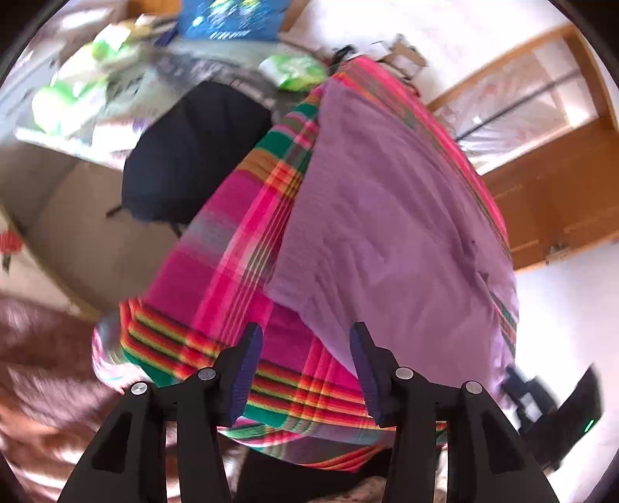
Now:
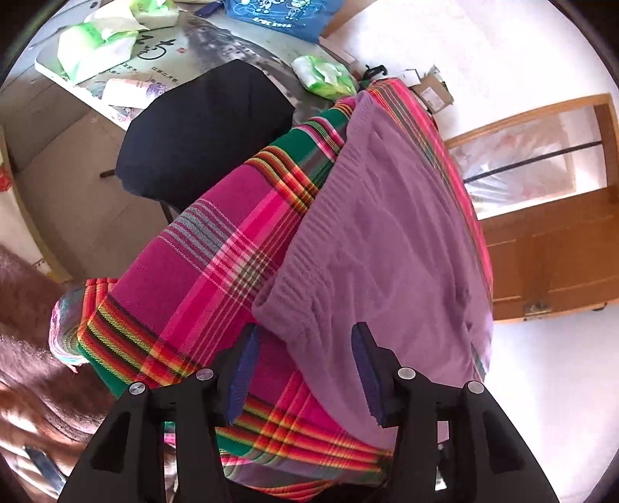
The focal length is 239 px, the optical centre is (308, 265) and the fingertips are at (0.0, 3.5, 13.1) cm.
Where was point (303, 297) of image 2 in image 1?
[305, 272]
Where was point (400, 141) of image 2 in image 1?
[375, 116]
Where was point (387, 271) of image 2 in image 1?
[384, 236]
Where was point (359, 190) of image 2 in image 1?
[341, 170]
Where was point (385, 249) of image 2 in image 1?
[378, 217]
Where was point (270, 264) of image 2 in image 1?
[273, 249]
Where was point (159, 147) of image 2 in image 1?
[157, 174]
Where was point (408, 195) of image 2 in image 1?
[393, 164]
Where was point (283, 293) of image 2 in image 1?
[286, 272]
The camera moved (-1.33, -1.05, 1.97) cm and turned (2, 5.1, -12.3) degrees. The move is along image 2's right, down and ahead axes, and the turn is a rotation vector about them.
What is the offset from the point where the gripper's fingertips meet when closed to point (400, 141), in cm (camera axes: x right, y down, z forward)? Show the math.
Same point in image 1: (375, 116)
Lens distortion: too large to triangulate
Estimated depth: about 26.4 cm
Right of the camera: about 11.9 cm
Down from the camera: about -16.1 cm
From the fingertips = (right, down, depth) - fingertips = (11.9, -16.1, 26.4) - (0.0, 3.5, 13.1) = (11.9, -19.6, 13.3) cm
Between the fingers? no
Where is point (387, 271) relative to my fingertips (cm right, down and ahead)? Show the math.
Same point in image 1: (384, 236)
Lens distortion: small
With the camera's turn undone = (384, 236) rotated by (-2, -5.1, 12.3) degrees = (365, 259)
Disparity in x = 365 - 387 = -22 px
Pixels from centre = 365 - 308 = 57 px
Depth = (focal length * move right - pixels from centre * move ahead) / disparity = (239 * (-1.33) - 57 * 1.97) / (-22) = (-317.87 - 112.29) / (-22) = -430.16 / (-22) = 19.6 cm
Right of the camera: about 6.7 cm
Down from the camera: about 0.4 cm
From the fingertips = (right, down, depth) - fingertips = (6.7, 0.4, 19.6) - (0.0, 3.5, 13.1) = (6.7, -3.1, 6.5) cm
Between the fingers? no
